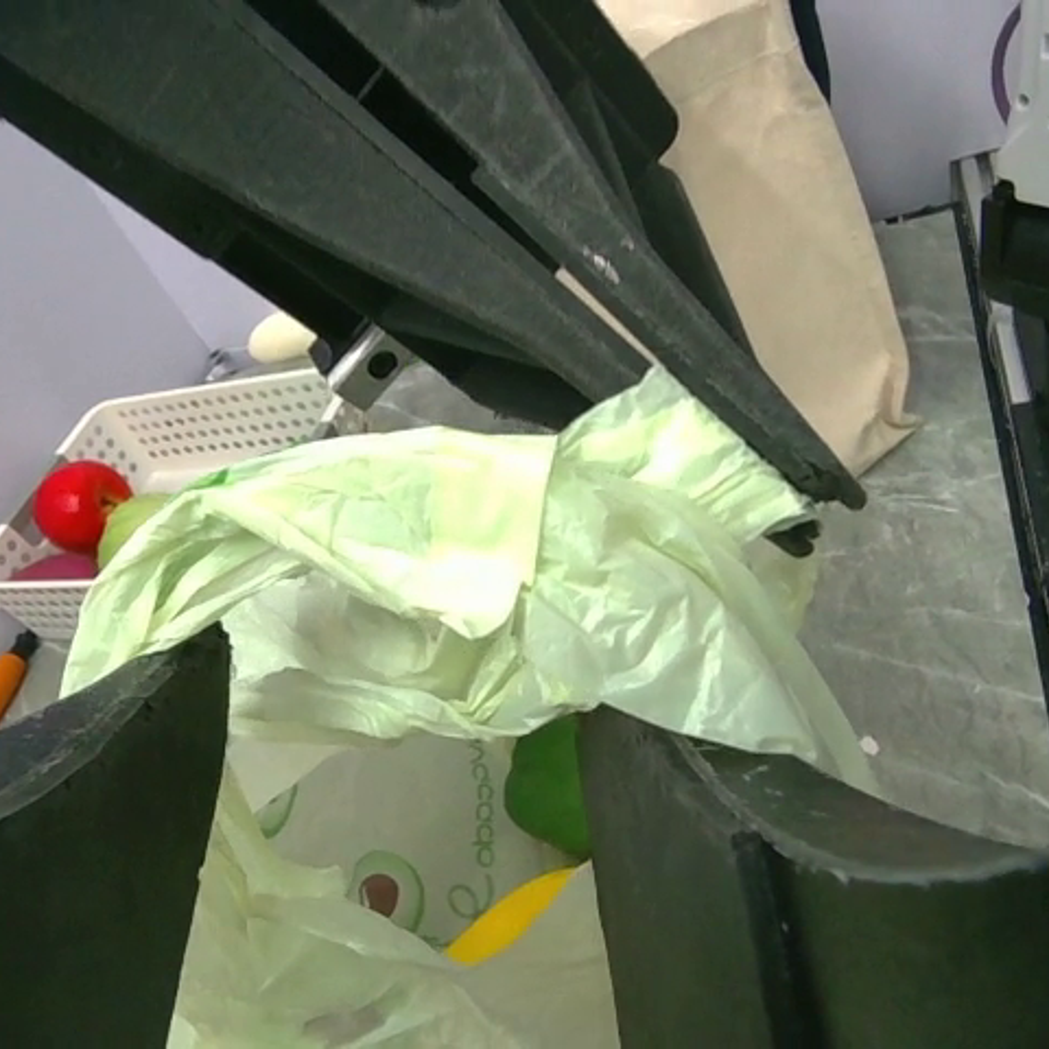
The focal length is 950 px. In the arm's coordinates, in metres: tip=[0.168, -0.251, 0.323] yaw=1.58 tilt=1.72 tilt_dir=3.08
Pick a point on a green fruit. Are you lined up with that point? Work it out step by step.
Green fruit: pixel (543, 798)
Going straight down, the gripper lands: below the picture
Offset right in the picture ≈ -0.070 m
Offset up in the picture ≈ 0.146 m
Picture right, in the arm's axes = (cos(yaw), sin(yaw)) = (cos(1.58), sin(1.58)) = (-0.009, 1.000)
Picture up, in the arm's axes = (-sin(yaw), cos(yaw)) = (-1.000, -0.009)
Move = offset right × picture right + offset up × picture up = -0.070 × (-0.009, 1.000) + 0.146 × (-1.000, -0.009) = (-0.145, -0.071) m
Target = tip + move = (0.168, -0.251) + (-0.145, -0.071) = (0.023, -0.322) m
Distance to move = √((-0.145)² + (-0.071)²) = 0.161 m
Lined up (within 0.02 m)? 0.161 ≥ 0.02, so no
